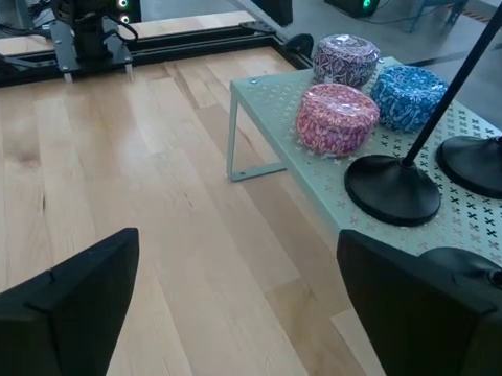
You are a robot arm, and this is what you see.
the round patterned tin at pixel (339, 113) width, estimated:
5.5 cm
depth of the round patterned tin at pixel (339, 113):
25.8 cm
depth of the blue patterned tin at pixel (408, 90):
29.1 cm
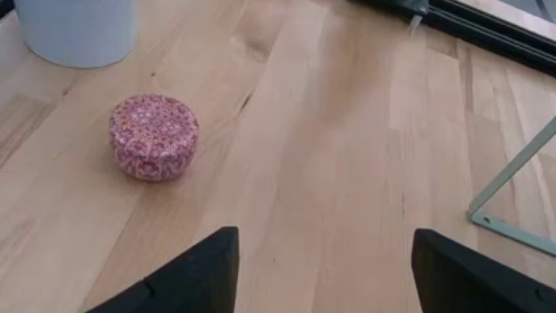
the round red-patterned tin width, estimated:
5.8 cm
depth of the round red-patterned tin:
30.0 cm
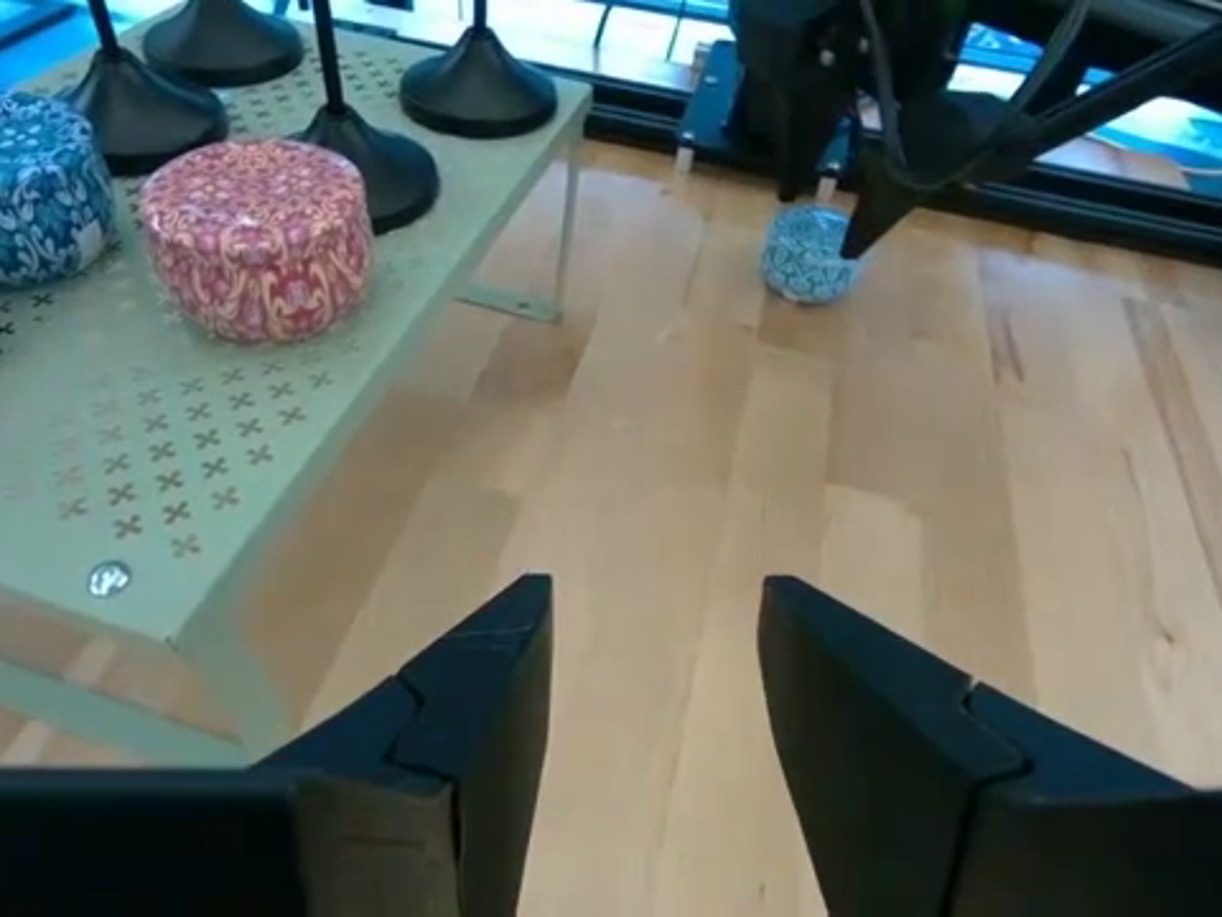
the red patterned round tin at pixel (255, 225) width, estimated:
5.9 cm
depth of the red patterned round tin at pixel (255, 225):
21.9 cm
